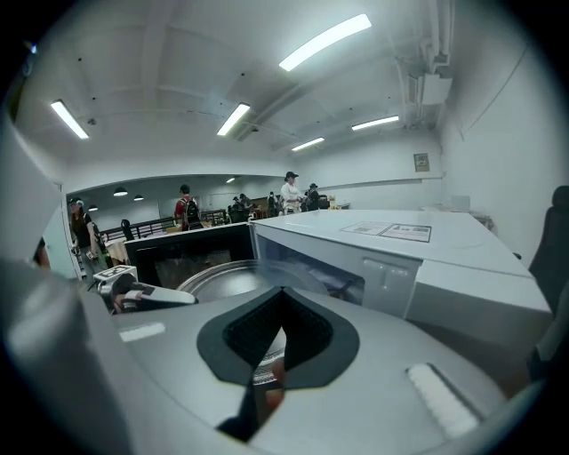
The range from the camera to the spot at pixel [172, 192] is 601.6 centimetres.
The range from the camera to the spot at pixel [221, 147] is 392.6 centimetres.
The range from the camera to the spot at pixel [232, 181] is 775.5 centimetres.
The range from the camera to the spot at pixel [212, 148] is 372.1 centimetres.
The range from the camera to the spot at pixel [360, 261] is 10.6 centimetres.
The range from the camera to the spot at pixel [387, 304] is 8.8 centimetres.
